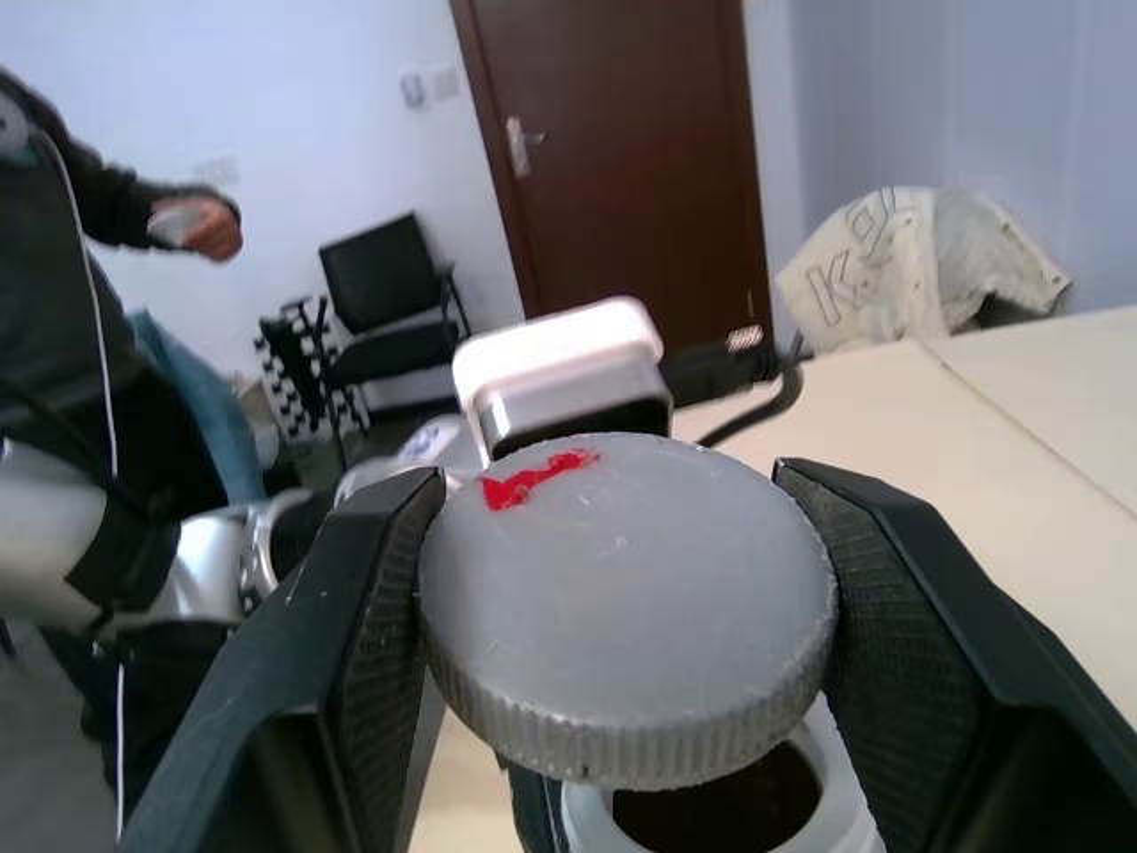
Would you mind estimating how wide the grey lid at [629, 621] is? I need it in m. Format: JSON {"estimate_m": 0.046}
